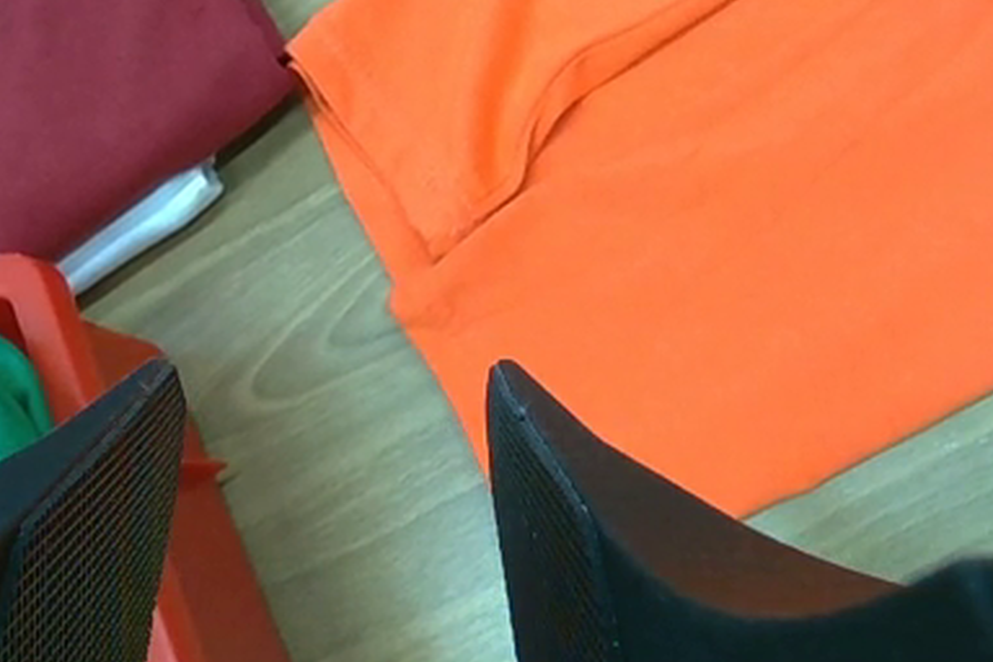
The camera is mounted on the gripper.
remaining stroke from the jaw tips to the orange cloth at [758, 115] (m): 0.132
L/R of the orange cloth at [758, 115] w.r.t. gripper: right
